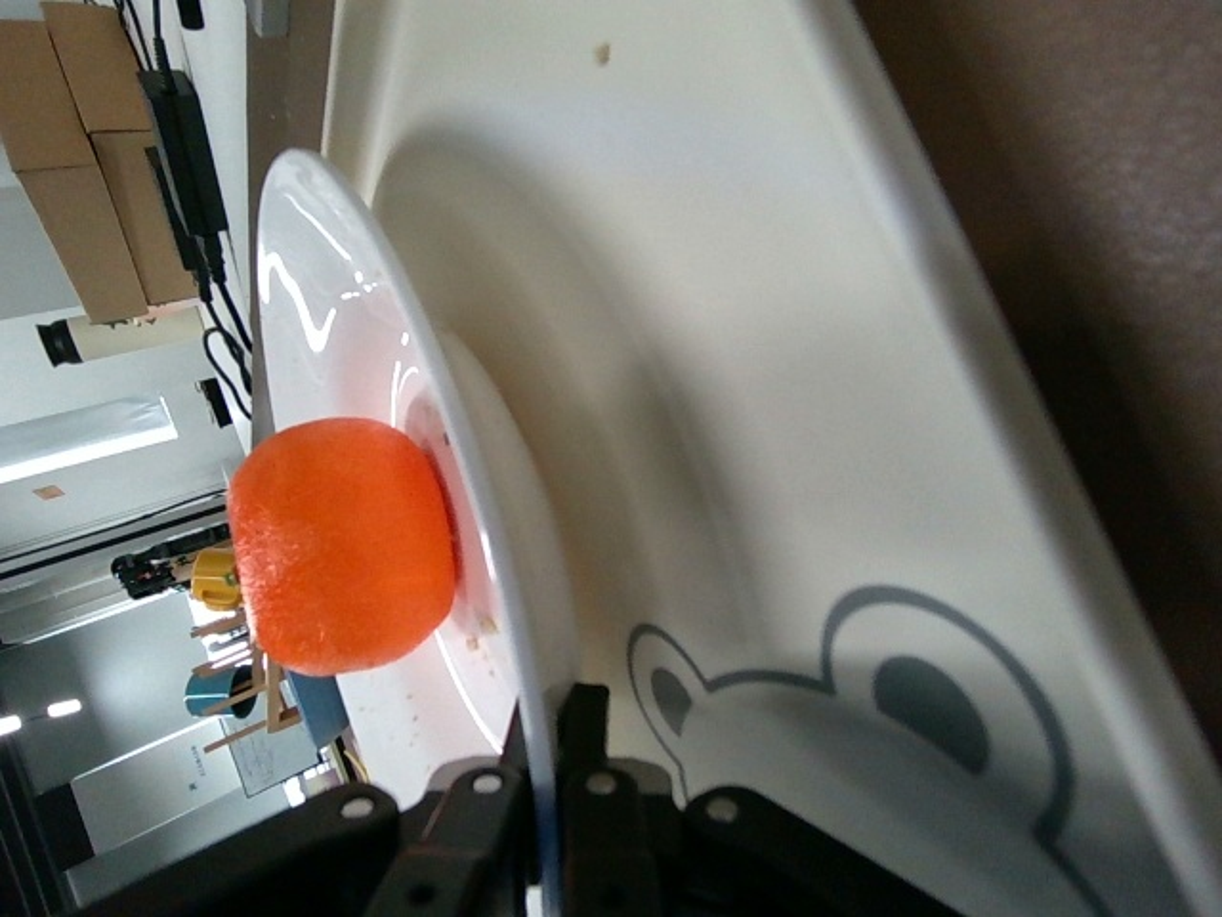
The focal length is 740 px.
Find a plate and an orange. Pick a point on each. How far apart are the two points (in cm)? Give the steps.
Plate: at (354, 348), depth ≈ 22.2 cm
Orange: at (337, 505), depth ≈ 17.7 cm
Offset in the image plane ≈ 4.6 cm
Depth offset = 22.2 - 17.7 = 4.5 cm
Total distance = √(offset in the image plane² + depth offset²) = √(4.6² + 4.5²) = 6.4 cm
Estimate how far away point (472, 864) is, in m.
0.092
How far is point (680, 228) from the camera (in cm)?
11.0
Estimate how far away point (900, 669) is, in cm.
9.8
